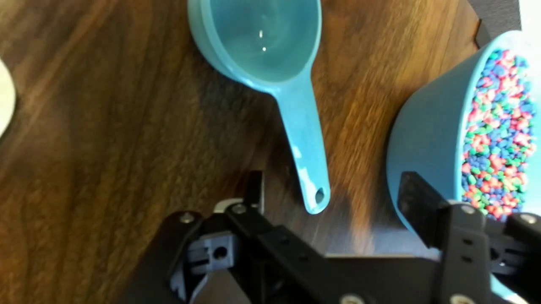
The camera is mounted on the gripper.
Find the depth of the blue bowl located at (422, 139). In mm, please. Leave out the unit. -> 191
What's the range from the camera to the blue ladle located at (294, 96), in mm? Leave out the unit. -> 146
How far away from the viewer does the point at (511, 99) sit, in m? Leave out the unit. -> 0.239
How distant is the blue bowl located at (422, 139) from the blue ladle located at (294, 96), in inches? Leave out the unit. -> 3.7
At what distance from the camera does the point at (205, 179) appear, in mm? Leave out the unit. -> 150
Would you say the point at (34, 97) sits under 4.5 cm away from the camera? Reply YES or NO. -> NO.
